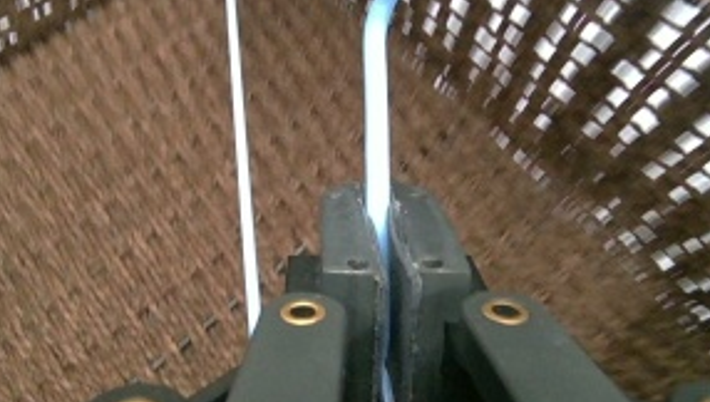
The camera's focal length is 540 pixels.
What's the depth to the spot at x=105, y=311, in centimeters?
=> The camera is 22.0 cm from the spot at x=105, y=311.
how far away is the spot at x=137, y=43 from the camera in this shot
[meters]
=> Roughly 0.271 m.
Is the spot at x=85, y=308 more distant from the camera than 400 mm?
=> no
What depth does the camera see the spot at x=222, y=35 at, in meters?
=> Its depth is about 0.272 m.
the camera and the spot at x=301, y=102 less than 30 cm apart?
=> yes
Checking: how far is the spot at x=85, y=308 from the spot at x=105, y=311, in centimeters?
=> About 0.9 cm apart.
